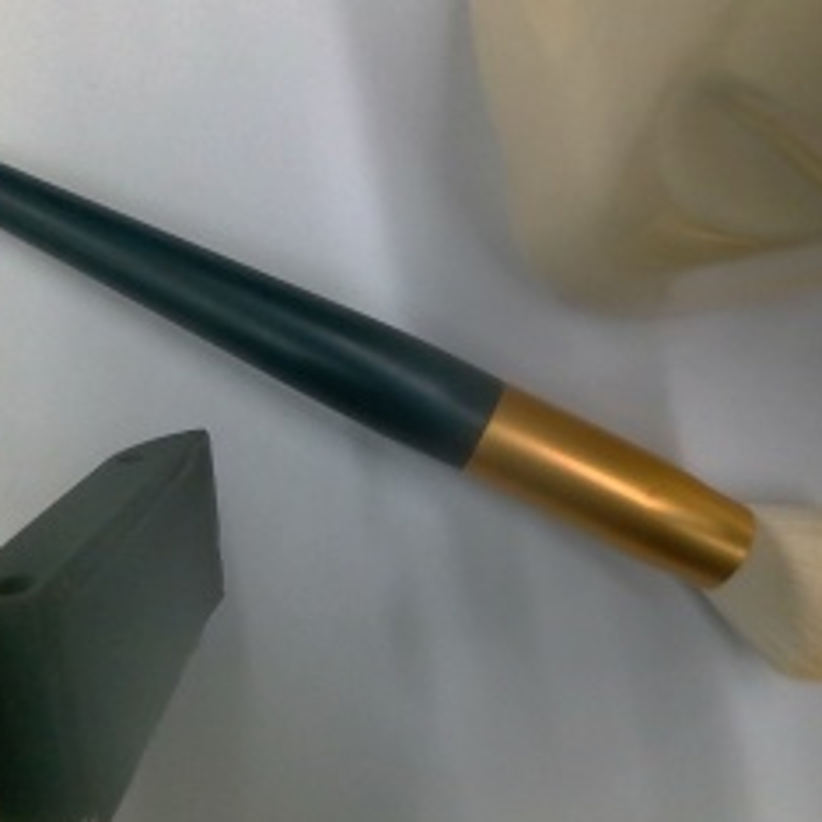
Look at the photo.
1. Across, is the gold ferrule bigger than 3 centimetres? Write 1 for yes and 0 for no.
0
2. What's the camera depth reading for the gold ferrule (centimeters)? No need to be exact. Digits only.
12
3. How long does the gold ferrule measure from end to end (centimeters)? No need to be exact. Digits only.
5
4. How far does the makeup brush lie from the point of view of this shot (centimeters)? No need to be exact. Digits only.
12
